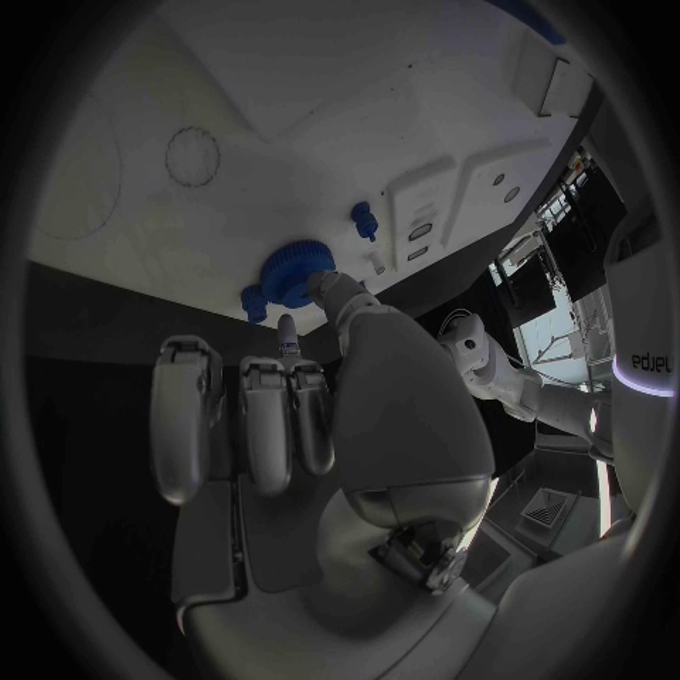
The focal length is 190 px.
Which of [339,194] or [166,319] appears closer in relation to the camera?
[339,194]

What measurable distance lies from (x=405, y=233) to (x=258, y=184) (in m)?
0.122

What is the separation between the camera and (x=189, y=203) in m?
0.064

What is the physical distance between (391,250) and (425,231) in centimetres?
3.7

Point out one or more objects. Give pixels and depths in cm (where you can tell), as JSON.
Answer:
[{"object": "gear", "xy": [298, 268], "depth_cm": 12.7}, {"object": "board", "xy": [213, 87]}]

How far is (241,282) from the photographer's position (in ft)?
0.435

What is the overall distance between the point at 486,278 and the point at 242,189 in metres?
1.737

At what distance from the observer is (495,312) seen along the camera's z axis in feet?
3.867

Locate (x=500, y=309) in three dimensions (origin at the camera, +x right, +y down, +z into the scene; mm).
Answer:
(1284, -181, 1145)

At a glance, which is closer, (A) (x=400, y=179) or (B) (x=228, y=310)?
(A) (x=400, y=179)

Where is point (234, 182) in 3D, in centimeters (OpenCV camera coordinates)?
(-4.7, -5.8, 6.9)

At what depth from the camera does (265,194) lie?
8.2cm

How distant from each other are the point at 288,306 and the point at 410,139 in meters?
0.130

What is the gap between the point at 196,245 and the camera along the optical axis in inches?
3.35

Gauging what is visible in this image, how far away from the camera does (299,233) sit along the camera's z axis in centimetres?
11.6

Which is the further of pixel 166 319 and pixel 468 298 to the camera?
pixel 468 298

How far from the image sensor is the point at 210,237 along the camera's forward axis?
86mm

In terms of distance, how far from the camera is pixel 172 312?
0.396 feet
